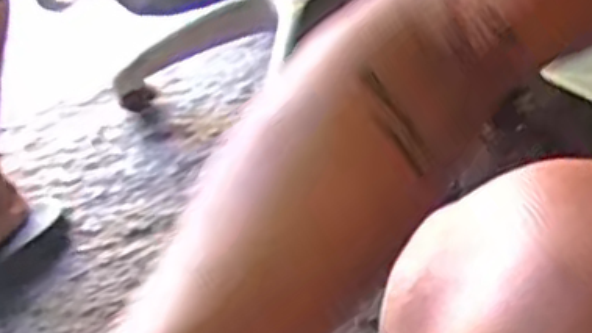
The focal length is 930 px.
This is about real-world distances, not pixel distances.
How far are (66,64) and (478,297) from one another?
1.022 metres

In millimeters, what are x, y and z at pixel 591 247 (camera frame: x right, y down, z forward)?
(87, 24, 266)

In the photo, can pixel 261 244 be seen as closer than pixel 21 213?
Yes

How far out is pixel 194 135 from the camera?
1.202m

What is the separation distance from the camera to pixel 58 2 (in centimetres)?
88.4

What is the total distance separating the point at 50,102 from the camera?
128.1cm

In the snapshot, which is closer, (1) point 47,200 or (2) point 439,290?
(2) point 439,290

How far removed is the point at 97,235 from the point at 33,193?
108mm

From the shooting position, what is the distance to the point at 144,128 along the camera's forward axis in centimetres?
122.2

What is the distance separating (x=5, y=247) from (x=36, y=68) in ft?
0.826

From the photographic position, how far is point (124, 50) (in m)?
1.252

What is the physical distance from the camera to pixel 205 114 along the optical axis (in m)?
1.225

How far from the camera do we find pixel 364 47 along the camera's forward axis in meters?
0.371

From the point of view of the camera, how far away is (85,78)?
126.7 cm

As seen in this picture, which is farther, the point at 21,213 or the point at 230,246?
the point at 21,213

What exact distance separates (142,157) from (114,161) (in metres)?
0.036

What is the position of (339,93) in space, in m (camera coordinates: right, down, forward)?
(0.017, -0.029, 0.366)

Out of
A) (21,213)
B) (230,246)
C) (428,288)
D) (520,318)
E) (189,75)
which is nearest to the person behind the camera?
(520,318)

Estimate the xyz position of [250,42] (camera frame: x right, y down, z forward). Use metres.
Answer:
(-0.059, -0.165, 1.269)

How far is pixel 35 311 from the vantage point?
102.9 cm

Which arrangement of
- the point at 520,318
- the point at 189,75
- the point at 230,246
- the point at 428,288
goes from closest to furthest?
the point at 520,318 < the point at 428,288 < the point at 230,246 < the point at 189,75

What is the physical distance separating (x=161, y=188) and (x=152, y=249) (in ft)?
0.325

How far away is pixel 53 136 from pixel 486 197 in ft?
3.386
